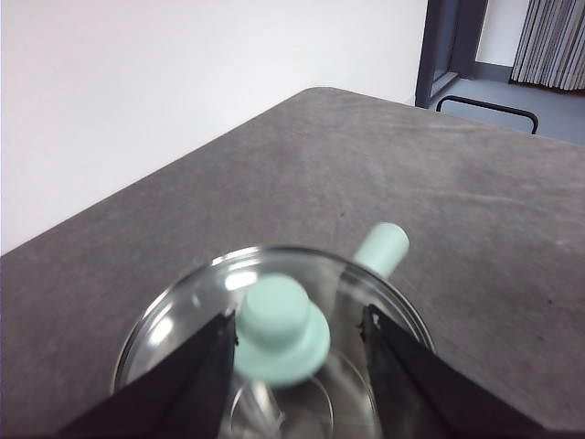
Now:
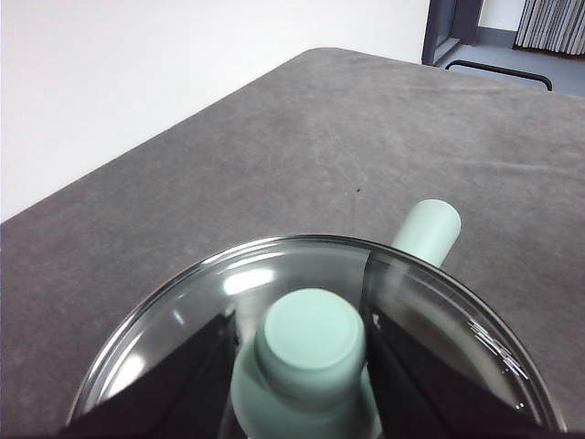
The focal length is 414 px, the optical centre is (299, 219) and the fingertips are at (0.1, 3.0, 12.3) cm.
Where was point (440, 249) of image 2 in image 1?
[388, 263]
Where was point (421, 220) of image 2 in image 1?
[376, 240]
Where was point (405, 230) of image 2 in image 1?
[363, 247]
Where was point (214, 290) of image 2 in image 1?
[218, 286]
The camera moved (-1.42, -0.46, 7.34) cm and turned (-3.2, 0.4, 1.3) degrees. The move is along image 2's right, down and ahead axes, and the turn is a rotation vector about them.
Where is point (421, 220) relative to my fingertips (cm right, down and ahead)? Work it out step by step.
In image 1: (376, 240)
Lens distortion: small
Without the rotation = (376, 240) rotated by (3.2, -0.4, -1.3) degrees = (373, 215)
Shift in x = 373 - 421 = -48 px
Pixels from centre = 373 - 299 = 74 px
Depth = (focal length · move right - pixels from centre · move ahead) / shift = (414 · (-1.42) - 74 · 7.34) / (-48) = (-587.88 - 543.16) / (-48) = -1131.04 / (-48) = 23.6 cm
Right of the camera = (x - centre x) · depth / focal length = (421 - 299) · 23.6 / 414 = 7.0 cm
Down from the camera = (y - centre y) · depth / focal length = (220 - 219) · 23.6 / 414 = 0.1 cm
Offset = (right, down, depth) - fingertips = (7.0, 0.1, 23.6) - (0.1, 3.0, 12.3) = (6.9, -2.9, 11.3) cm
Between the fingers? no
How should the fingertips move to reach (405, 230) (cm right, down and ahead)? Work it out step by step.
In image 1: (363, 247)
Lens distortion: small
Without the rotation = (363, 247) rotated by (3.2, -0.4, -1.3) degrees = (360, 222)
Shift in x = 360 - 405 = -45 px
Pixels from centre = 360 - 299 = 61 px
Depth = (focal length · move right - pixels from centre · move ahead) / shift = (414 · (-1.42) - 61 · 7.34) / (-45) = (-587.88 - 447.74) / (-45) = -1035.62 / (-45) = 23.0 cm
Right of the camera = (x - centre x) · depth / focal length = (405 - 299) · 23.0 / 414 = 5.9 cm
Down from the camera = (y - centre y) · depth / focal length = (230 - 219) · 23.0 / 414 = 0.6 cm
Offset = (right, down, depth) - fingertips = (5.9, 0.6, 23.0) - (0.1, 3.0, 12.3) = (5.8, -2.4, 10.7) cm
Between the fingers? no
